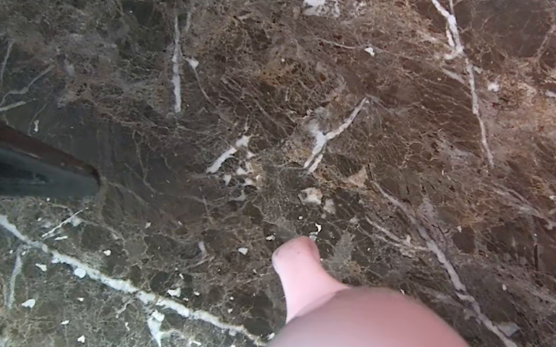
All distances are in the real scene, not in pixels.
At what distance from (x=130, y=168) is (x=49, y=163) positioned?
0.171 metres

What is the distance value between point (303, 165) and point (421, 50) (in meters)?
0.129

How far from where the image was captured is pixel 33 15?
380 mm

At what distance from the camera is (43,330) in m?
0.284

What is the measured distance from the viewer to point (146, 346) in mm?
265

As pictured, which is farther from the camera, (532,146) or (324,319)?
(532,146)

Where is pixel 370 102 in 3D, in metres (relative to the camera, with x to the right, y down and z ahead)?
(0.073, -0.051, 0.287)

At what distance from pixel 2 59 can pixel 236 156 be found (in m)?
0.213

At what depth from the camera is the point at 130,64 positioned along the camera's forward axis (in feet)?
1.126

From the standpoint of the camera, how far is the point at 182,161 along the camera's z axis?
0.304 meters

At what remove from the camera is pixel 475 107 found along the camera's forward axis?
267 millimetres

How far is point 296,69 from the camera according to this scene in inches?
12.22

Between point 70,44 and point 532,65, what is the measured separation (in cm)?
37.4

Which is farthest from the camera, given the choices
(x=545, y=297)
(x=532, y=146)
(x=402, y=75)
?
(x=402, y=75)

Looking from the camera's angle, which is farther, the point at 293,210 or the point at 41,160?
the point at 293,210

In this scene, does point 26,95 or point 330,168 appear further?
point 26,95

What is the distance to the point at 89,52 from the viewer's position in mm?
355

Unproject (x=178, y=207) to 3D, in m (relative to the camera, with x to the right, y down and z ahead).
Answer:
(-0.066, 0.024, 0.292)

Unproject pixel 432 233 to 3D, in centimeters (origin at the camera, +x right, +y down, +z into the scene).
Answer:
(10.7, 3.9, 24.4)

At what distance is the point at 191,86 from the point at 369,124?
143mm

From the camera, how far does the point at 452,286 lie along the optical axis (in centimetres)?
23.0

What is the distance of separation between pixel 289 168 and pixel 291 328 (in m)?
0.201

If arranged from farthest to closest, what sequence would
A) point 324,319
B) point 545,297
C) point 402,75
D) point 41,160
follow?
1. point 402,75
2. point 545,297
3. point 41,160
4. point 324,319
